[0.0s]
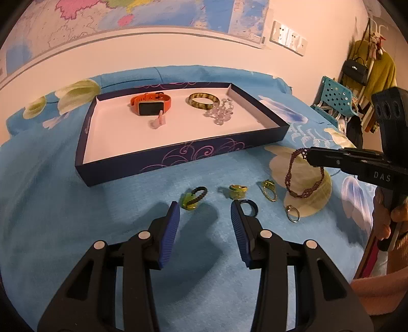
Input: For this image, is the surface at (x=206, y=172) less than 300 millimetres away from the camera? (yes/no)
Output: yes
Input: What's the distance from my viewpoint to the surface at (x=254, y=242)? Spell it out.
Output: seventy-four millimetres
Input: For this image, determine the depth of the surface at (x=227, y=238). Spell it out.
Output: one hundred twenty-six millimetres
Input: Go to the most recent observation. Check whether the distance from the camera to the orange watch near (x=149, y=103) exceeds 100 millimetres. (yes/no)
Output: yes
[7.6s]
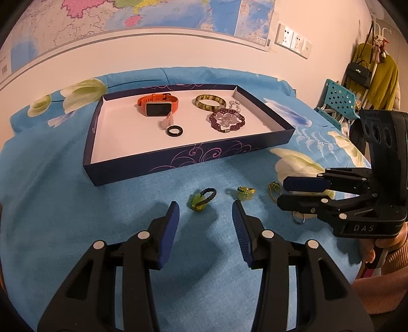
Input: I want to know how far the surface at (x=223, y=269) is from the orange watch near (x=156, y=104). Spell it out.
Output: two hundred thirty-three millimetres
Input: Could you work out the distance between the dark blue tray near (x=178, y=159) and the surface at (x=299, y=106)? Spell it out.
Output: four hundred seventy-three millimetres
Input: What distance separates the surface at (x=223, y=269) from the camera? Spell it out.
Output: one hundred seven millimetres
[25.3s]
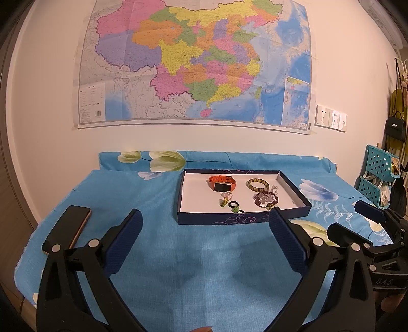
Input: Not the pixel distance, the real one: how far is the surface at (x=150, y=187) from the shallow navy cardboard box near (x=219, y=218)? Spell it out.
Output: two hundred seven millimetres
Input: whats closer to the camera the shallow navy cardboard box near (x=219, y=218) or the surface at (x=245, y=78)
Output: the shallow navy cardboard box near (x=219, y=218)
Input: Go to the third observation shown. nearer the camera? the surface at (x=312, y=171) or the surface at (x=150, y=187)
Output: the surface at (x=150, y=187)
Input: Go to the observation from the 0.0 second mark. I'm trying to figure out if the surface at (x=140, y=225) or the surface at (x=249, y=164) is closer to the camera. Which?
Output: the surface at (x=140, y=225)
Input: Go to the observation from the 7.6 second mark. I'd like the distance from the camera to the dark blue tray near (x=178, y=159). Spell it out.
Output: one hundred sixty-four millimetres
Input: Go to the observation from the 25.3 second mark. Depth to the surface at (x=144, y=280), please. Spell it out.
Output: one hundred sixty-seven millimetres
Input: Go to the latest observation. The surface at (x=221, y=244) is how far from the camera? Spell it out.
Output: two hundred forty-five millimetres
